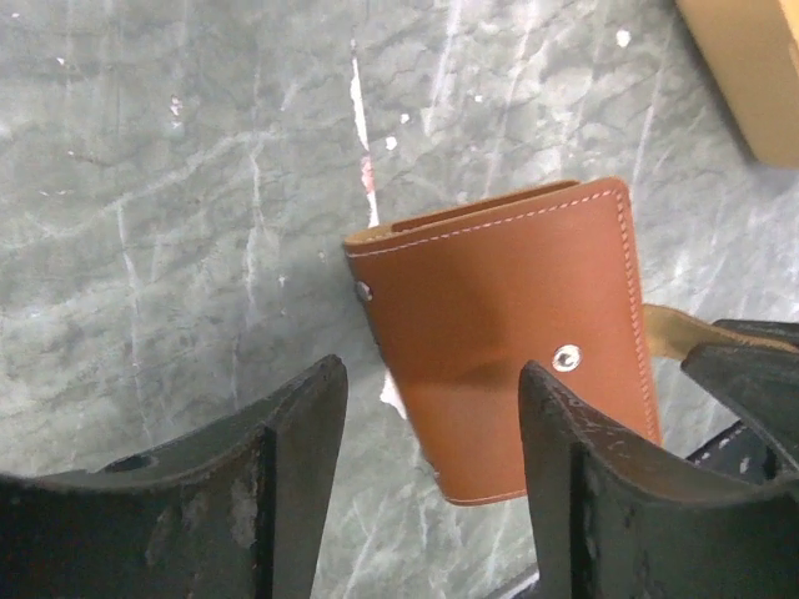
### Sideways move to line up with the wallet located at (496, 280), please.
1.8cm right

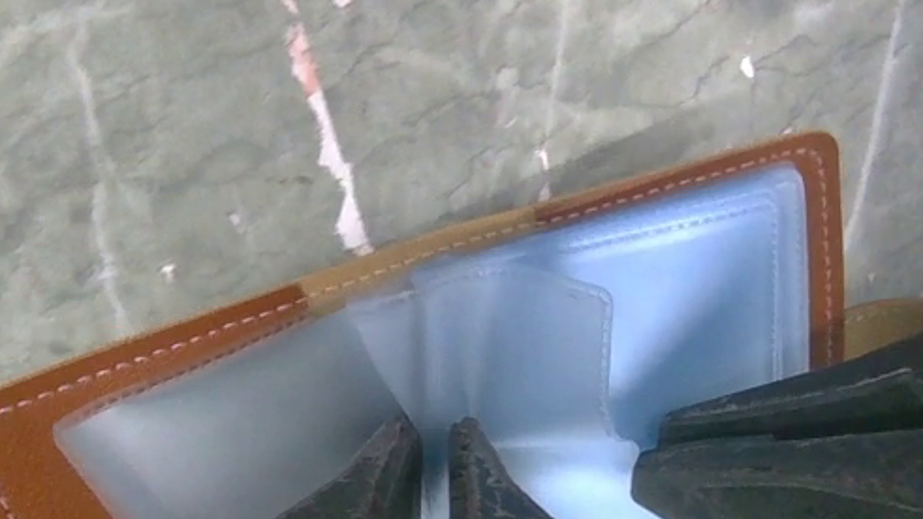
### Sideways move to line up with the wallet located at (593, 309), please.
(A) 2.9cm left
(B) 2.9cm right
B

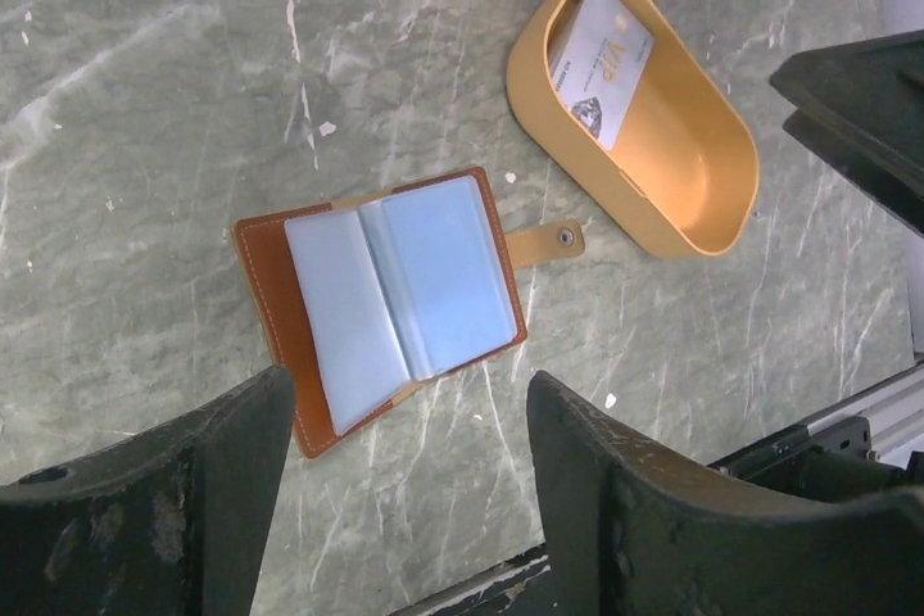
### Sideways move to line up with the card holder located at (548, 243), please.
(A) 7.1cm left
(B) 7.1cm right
B

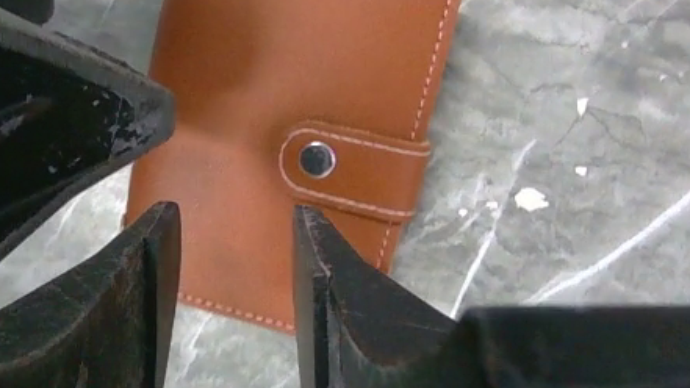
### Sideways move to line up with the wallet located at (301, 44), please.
1.6cm right

